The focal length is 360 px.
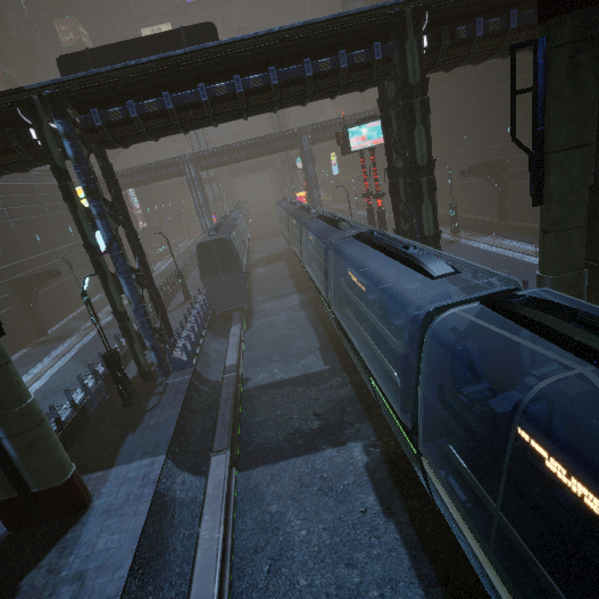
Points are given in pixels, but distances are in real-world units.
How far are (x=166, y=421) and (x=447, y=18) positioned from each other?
18.2 m

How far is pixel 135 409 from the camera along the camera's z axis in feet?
48.3

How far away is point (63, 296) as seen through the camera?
33.5m

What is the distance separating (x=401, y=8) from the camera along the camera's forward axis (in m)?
13.9

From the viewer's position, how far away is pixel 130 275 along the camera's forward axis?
15392mm

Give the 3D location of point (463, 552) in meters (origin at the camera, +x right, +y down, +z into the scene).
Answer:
(3.64, 5.65, 7.97)

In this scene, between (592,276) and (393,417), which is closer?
(393,417)

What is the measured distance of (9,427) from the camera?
29.0ft

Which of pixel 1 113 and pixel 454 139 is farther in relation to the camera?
pixel 454 139

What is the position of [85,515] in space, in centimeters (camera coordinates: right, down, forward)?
(-599, 606, 987)

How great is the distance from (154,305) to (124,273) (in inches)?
134

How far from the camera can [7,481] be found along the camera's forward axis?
926 centimetres

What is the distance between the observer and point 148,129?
563 inches

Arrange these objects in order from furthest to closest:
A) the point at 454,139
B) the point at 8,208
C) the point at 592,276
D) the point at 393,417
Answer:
the point at 454,139 → the point at 8,208 → the point at 592,276 → the point at 393,417

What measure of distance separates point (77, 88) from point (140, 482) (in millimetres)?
13553

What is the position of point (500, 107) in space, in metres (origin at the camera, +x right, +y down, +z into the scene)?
(15.29, -14.57, 28.51)

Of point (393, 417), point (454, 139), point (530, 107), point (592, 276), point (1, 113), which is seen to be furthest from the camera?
point (454, 139)

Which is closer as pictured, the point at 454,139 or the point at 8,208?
the point at 8,208

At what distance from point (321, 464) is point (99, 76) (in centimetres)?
1535

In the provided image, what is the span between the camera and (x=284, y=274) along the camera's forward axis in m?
34.6

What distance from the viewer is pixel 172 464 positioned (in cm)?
1157

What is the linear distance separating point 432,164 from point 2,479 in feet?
58.8

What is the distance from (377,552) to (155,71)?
53.9 ft
